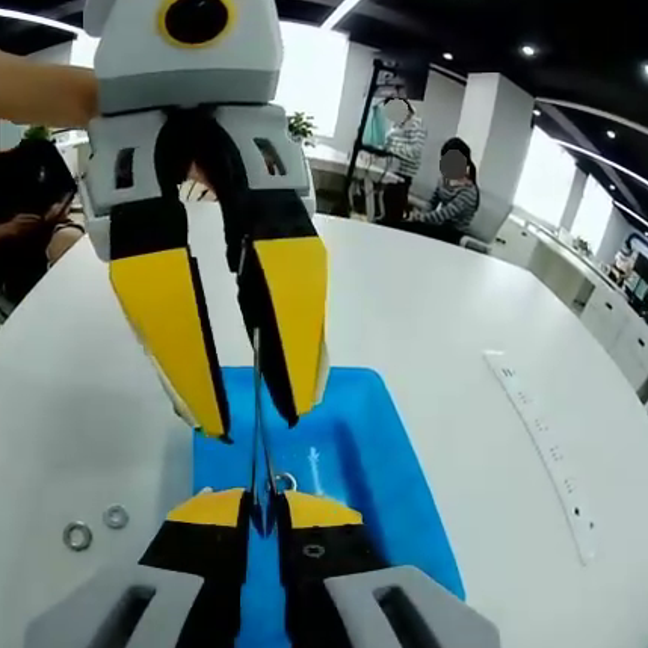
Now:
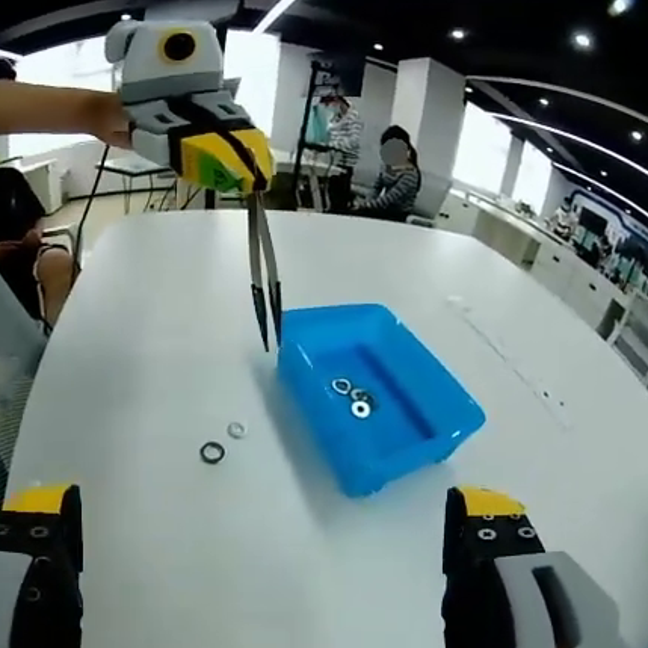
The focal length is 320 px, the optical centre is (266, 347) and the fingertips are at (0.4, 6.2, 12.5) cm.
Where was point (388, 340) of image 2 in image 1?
[372, 422]
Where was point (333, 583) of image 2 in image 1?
out of view
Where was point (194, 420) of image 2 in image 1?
[81, 494]
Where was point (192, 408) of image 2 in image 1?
[87, 476]
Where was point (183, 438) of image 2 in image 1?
[59, 514]
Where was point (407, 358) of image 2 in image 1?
[385, 453]
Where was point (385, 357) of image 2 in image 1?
[363, 445]
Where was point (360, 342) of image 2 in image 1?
[339, 416]
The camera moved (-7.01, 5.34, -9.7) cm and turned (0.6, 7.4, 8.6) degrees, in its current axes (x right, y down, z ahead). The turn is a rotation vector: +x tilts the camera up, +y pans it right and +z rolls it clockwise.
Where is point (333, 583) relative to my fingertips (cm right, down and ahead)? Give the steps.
Same point in image 1: out of view, so can't triangulate
Depth ≈ 15.2 cm
Right of the camera ≈ 4.1 cm
Down from the camera ≈ 14.4 cm
From the fingertips = (right, down, depth) - fingertips = (4.1, 14.4, 15.2) - (0.4, 6.2, 12.5) = (3.7, 8.2, 2.7) cm
Between the fingers? no
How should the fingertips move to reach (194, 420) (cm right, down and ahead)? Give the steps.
Same point in image 1: (81, 494)
Lens distortion: too large to triangulate
Depth ≈ 24.4 cm
Right of the camera ≈ -5.6 cm
Down from the camera ≈ 5.8 cm
From the fingertips = (right, down, depth) - fingertips = (-5.6, 5.8, 24.4) - (0.4, 6.2, 12.5) = (-6.0, -0.4, 11.9) cm
Between the fingers? no
